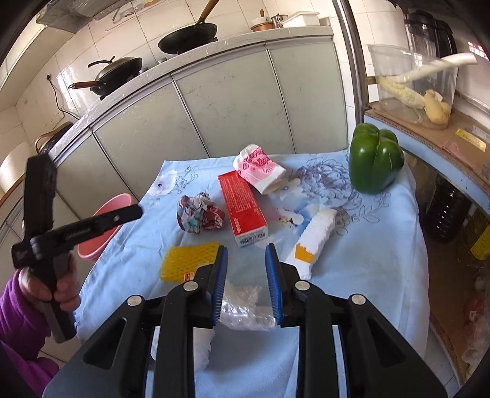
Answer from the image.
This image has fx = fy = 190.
Verify: width of the red box > 100 millimetres? True or false?
false
